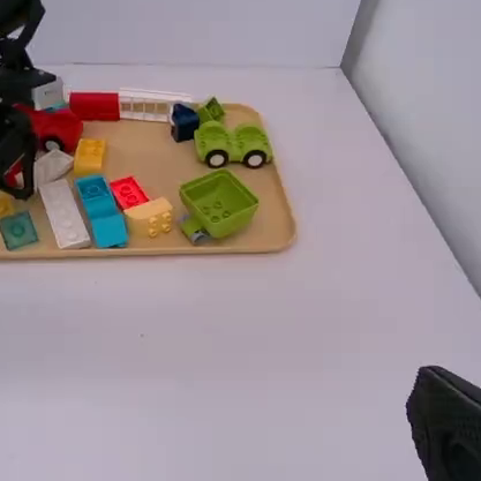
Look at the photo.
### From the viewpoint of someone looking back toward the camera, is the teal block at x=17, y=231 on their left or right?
Right.

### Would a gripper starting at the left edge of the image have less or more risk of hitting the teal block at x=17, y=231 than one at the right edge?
More.

